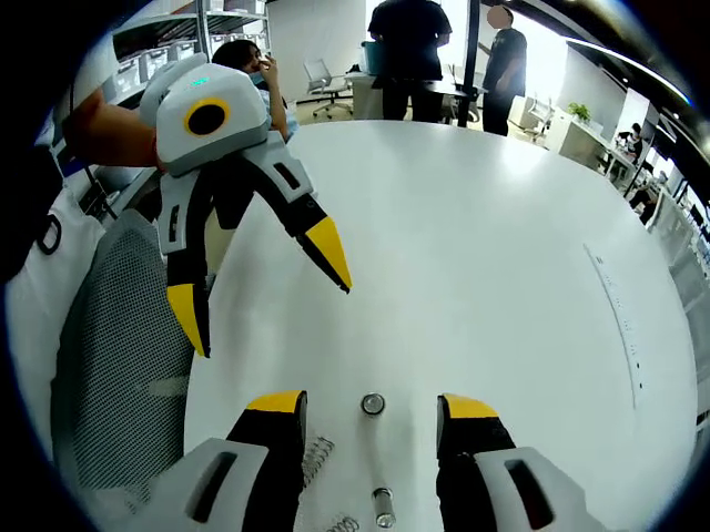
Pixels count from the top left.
Tell me the distance between the camera and the spot at pixel (427, 365). I need it in millimetres. Reply in plain English.

Along the camera's viewing axis, the spot at pixel (427, 365) is 196mm out.

What is the distance between the camera and the spot at pixel (505, 384), in millimetres? Reply in plain English.

The camera sees the spot at pixel (505, 384) at a depth of 180mm.

What distance separates the spot at pixel (276, 160) from the camera, in millimetres? Reply in plain English.

Measured from the camera, the spot at pixel (276, 160) is 139mm away.

